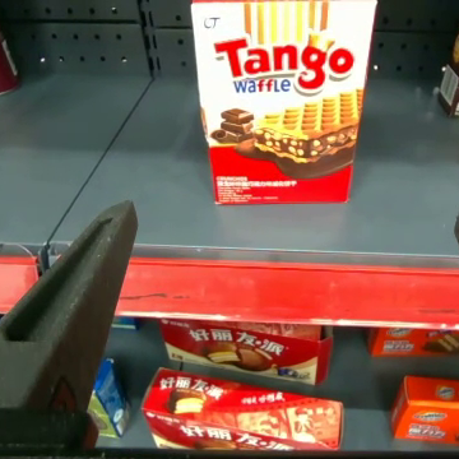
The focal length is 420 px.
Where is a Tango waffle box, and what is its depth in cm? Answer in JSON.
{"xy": [281, 49], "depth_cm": 22.3}
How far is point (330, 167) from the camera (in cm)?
26.7
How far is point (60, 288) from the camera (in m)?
0.087
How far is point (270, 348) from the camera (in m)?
0.562
